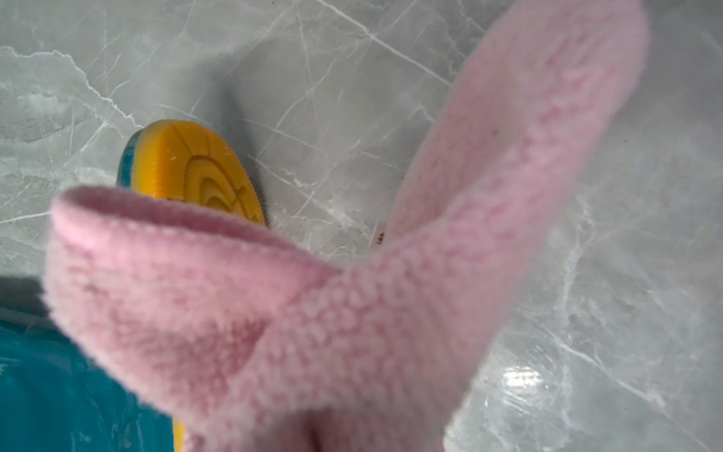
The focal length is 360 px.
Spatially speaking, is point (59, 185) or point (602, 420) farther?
point (59, 185)

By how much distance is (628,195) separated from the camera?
20.2 cm

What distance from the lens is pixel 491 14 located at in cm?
20.2

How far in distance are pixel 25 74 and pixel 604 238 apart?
38.7cm

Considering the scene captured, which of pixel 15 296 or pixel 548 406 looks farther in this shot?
pixel 15 296

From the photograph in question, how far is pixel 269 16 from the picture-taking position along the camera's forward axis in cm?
21.5

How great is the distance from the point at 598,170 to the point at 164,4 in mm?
269

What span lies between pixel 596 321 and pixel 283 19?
0.235 m

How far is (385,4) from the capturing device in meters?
0.207

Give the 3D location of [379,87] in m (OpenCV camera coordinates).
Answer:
(0.009, -0.074, 0.212)

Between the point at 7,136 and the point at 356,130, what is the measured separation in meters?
0.268

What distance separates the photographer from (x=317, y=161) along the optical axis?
21.9cm

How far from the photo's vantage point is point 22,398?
235mm

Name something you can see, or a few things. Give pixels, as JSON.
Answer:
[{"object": "pink cloth", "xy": [344, 333]}]

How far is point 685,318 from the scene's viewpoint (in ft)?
0.673

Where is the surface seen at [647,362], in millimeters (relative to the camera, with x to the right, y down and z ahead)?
(146, 66, 209)

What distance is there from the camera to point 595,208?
0.670ft

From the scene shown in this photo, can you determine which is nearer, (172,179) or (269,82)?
(172,179)
